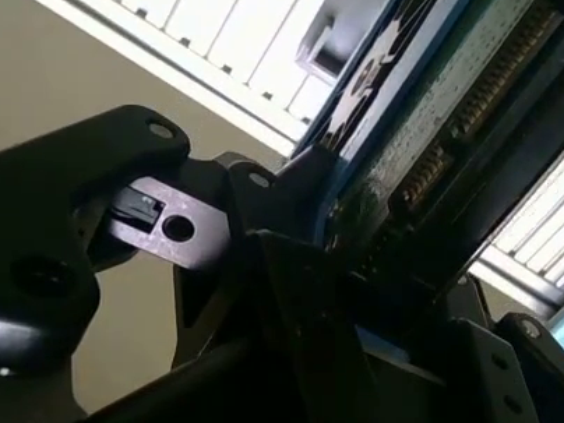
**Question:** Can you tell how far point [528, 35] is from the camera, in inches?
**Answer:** About 3.7 in

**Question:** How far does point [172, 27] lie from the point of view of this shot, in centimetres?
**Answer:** About 46.9 cm

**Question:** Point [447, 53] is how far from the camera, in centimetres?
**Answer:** About 11.4 cm

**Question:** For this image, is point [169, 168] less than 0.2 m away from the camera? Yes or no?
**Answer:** Yes

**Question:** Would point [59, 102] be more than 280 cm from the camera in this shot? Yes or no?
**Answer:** No

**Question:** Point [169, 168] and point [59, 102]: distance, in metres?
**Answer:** About 1.444 m

